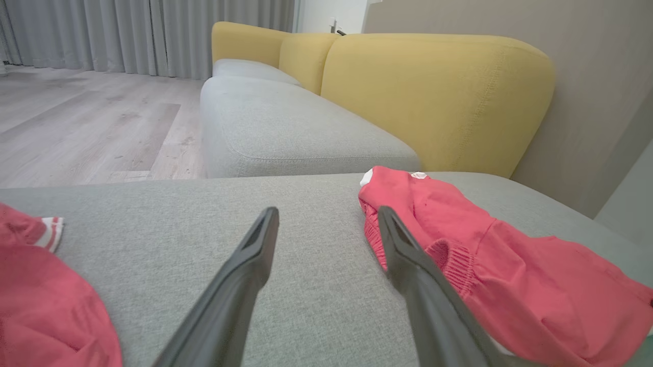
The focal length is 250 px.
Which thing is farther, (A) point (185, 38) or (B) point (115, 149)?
(A) point (185, 38)

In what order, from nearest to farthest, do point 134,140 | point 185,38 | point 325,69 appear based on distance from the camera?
point 134,140 → point 325,69 → point 185,38

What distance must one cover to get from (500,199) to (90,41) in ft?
12.510

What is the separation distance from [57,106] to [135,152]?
96.8 centimetres

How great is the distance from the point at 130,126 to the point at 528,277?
1.827 meters

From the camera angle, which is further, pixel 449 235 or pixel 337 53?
pixel 337 53

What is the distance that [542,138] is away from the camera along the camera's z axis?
2.457 feet

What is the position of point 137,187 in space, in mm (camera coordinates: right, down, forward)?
(-227, -9, 293)

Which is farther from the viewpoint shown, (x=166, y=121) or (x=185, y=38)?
(x=185, y=38)

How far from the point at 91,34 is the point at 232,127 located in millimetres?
3240

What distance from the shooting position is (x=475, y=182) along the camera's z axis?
49.7 cm

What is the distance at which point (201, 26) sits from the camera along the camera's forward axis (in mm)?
2795

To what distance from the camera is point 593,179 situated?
0.649 meters

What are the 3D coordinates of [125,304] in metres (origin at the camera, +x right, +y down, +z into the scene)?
(-0.131, 0.071, 0.156)

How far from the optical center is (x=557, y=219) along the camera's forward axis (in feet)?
1.291

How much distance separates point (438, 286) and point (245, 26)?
116.15 inches

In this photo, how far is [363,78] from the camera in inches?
43.18

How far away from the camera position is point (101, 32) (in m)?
2.487

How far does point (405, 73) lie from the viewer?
0.858m

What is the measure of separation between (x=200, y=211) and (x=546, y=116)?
3.165 feet

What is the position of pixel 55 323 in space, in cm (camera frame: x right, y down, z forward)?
(-15.0, 7.1, 12.8)

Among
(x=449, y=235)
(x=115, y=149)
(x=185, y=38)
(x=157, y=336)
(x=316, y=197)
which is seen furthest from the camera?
(x=185, y=38)

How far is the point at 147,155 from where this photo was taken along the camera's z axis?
1.134 m
